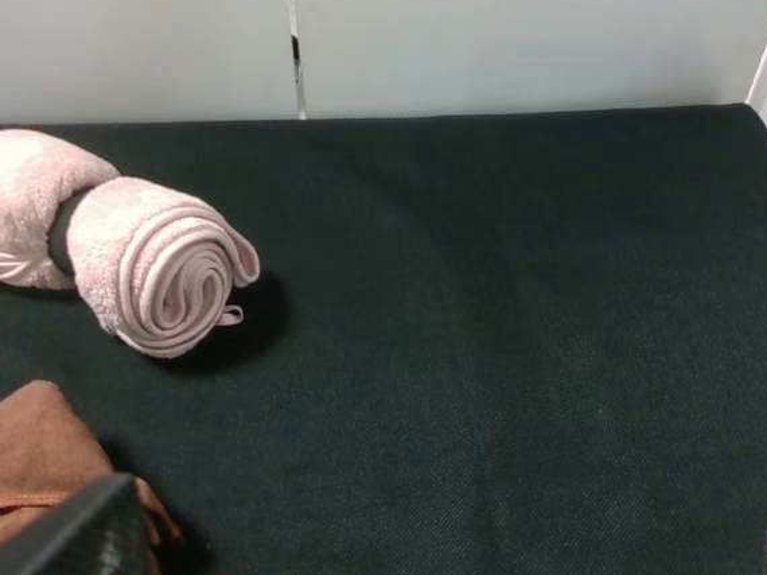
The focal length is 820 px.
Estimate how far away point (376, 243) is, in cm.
56.2
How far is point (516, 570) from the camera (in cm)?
40.3
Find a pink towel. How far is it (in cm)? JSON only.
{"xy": [159, 260], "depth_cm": 43.8}
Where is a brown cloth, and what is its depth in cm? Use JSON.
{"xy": [51, 455], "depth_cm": 37.3}
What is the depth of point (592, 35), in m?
0.658
